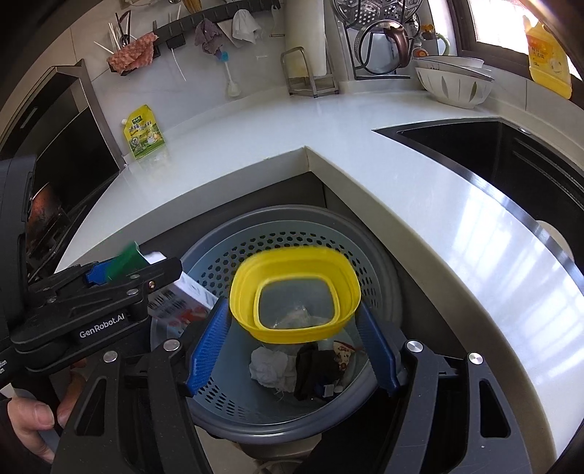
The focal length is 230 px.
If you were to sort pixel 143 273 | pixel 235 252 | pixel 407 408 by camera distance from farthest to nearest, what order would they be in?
pixel 235 252 → pixel 143 273 → pixel 407 408

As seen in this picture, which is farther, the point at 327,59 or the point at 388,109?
the point at 327,59

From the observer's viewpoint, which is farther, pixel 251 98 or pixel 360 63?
pixel 251 98

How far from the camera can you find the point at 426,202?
141mm

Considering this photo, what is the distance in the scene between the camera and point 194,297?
173 mm

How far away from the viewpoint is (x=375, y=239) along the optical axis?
21.1 centimetres

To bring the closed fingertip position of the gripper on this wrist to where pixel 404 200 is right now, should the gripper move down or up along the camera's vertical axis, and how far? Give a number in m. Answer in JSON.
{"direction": "up", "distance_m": 0.071}

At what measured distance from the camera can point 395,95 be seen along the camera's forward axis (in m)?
0.437

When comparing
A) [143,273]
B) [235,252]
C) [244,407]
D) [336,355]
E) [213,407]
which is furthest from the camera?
[336,355]

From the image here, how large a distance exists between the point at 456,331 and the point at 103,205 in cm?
60.0

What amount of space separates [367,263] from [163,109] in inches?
31.57

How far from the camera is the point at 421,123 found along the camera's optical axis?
261 millimetres

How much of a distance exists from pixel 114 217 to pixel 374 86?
2.335ft

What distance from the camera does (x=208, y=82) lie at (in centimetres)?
56.9

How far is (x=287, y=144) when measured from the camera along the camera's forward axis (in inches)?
10.68

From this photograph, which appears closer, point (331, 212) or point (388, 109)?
point (331, 212)

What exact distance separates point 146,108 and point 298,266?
0.816 meters

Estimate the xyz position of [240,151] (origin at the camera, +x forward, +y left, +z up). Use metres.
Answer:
(0.296, 0.076, 0.140)

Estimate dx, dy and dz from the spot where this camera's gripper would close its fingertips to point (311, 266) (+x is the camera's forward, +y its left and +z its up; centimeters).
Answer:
(1.6, -1.1, 2.5)

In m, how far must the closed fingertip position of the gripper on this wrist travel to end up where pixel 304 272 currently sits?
0.028

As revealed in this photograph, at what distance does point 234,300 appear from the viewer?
123 millimetres

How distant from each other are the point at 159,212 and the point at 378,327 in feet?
0.887

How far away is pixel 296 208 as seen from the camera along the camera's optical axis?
274 mm

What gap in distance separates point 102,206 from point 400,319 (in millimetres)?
573

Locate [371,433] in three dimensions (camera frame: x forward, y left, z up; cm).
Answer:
(20.3, -10.1, -23.9)

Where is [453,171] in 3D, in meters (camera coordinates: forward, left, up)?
(0.162, -0.150, 0.073)

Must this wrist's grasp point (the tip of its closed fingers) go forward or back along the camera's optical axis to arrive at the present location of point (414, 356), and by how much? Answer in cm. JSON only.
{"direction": "back", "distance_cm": 6.2}
